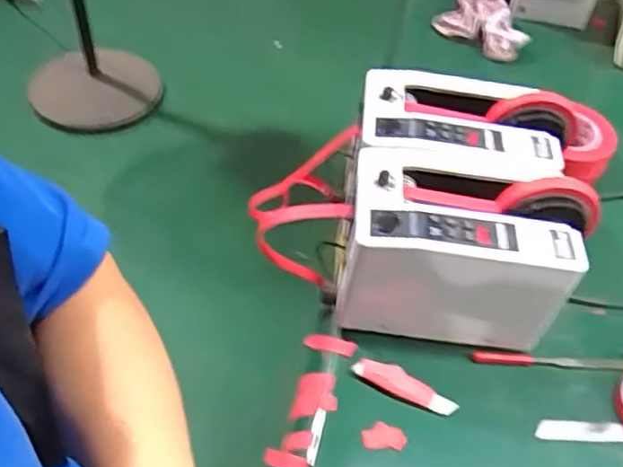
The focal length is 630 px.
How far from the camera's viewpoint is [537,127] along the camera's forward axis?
677 millimetres

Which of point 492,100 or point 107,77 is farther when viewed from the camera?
point 107,77

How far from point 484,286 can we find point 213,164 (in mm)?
1429

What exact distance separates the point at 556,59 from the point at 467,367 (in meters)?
0.63

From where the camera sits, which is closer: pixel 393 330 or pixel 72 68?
pixel 393 330

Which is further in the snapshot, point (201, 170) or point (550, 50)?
point (201, 170)

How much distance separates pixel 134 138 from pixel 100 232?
171.1cm

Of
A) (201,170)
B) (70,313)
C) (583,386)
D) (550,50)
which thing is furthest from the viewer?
(201,170)

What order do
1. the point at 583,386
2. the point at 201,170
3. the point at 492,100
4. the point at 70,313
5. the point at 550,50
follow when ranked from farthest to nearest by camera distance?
the point at 201,170, the point at 550,50, the point at 492,100, the point at 583,386, the point at 70,313

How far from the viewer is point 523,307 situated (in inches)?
24.17

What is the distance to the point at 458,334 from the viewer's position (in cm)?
65.5

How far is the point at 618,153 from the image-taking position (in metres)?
0.86

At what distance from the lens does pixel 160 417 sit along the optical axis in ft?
1.12

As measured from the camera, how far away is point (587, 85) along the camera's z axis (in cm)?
97.1

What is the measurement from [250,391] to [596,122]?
1.24m

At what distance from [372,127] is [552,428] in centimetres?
35.3

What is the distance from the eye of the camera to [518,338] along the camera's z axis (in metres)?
0.65

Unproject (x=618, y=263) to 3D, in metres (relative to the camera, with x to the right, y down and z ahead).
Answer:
(0.366, 0.036, 0.751)

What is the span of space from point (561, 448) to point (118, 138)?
1732 millimetres

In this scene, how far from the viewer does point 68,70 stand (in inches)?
79.12

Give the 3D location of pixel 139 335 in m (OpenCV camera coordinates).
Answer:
(-0.099, 0.059, 0.366)

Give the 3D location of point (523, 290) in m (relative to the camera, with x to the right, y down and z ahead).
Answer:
(0.200, 0.054, 0.595)

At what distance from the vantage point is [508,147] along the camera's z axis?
26.61 inches
